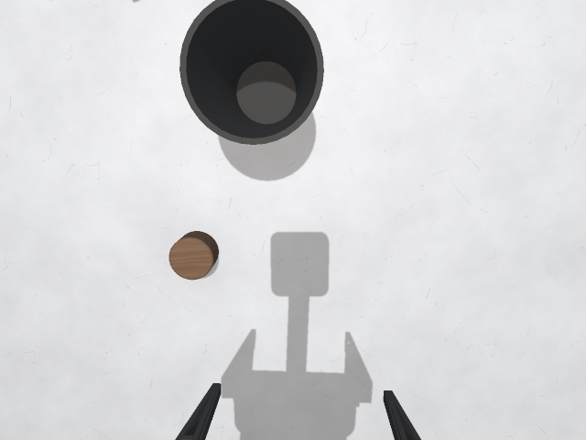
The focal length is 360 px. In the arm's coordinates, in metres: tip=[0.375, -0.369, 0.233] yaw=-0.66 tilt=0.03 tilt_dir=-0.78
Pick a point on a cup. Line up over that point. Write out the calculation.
Cup: at (252, 69)
Spot straight below the gripper: (299, 273)
Error right in the image ≈ -0.035 m
Error up in the image ≈ 0.146 m
Image right, in the arm's axes = (cos(yaw), sin(yaw)) = (cos(-0.66), sin(-0.66)) = (0.790, -0.613)
Image up, in the arm's axes = (-sin(yaw), cos(yaw)) = (0.613, 0.790)
Move = error right · image right + error up · image up = -0.035 · (0.790, -0.613) + 0.146 · (0.613, 0.790) = (0.062, 0.137) m
New position = tip + move = (0.375, -0.369) + (0.062, 0.137) = (0.437, -0.232) m
Length of the move = √(0.062² + 0.137²) = 0.150 m
Already lined up (within 0.02 m)? 0.150 ≥ 0.02, so no
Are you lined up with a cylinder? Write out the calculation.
Cylinder: at (193, 255)
Spot straight below the gripper: (299, 273)
Error right in the image ≈ -0.075 m
Error up in the image ≈ 0.020 m
Image right, in the arm's axes = (cos(yaw), sin(yaw)) = (cos(-0.66), sin(-0.66)) = (0.790, -0.613)
Image up, in the arm's axes = (-sin(yaw), cos(yaw)) = (0.613, 0.790)
Move = error right · image right + error up · image up = -0.075 · (0.790, -0.613) + 0.020 · (0.613, 0.790) = (-0.047, 0.062) m
New position = tip + move = (0.375, -0.369) + (-0.047, 0.062) = (0.328, -0.307) m
Length of the move = √((-0.047)² + 0.062²) = 0.078 m
Lined up (within 0.02 m)? 0.078 ≥ 0.02, so no
